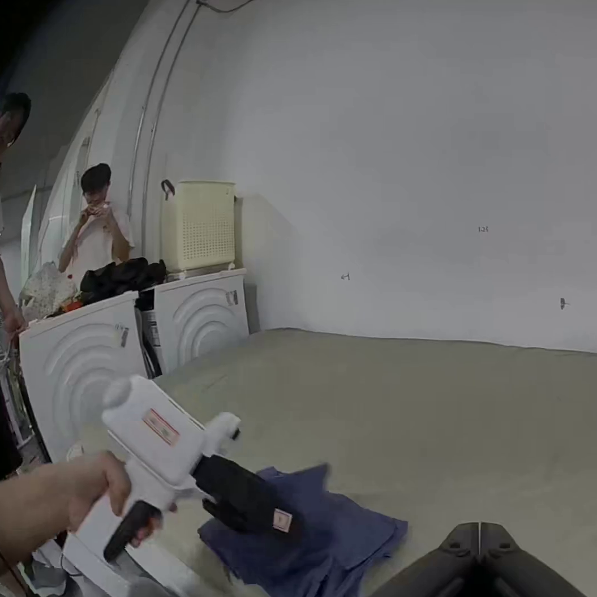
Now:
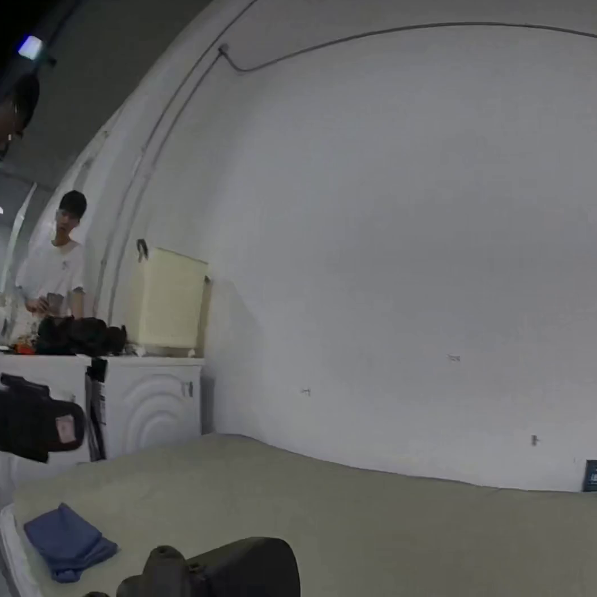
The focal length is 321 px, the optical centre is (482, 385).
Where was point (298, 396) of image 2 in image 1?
[338, 283]
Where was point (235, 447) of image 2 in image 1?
[284, 338]
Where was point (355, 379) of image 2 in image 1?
[390, 258]
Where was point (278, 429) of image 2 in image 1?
[321, 316]
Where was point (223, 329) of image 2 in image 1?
[258, 238]
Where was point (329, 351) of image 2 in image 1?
[363, 237]
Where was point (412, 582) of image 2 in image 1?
[448, 411]
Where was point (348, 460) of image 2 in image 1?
[389, 334]
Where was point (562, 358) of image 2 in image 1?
[586, 226]
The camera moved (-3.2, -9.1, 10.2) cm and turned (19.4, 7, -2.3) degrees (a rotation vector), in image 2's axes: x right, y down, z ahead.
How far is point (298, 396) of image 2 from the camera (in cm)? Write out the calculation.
In image 1: (338, 283)
Lens distortion: too large to triangulate
Depth by eye ≈ 124.9 cm
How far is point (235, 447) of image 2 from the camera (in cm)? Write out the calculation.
In image 1: (284, 338)
Lens distortion: too large to triangulate
Depth by eye ≈ 104.5 cm
